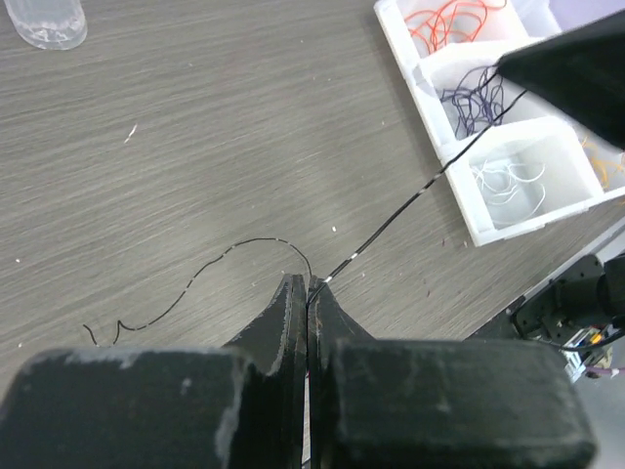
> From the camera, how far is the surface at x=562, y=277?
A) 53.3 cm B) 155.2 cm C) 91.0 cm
A
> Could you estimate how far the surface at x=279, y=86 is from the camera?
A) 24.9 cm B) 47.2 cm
B
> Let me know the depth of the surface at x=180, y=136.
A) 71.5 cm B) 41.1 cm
B
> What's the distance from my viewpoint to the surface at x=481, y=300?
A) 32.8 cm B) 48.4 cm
B
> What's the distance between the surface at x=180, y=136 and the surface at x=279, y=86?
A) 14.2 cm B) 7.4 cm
A
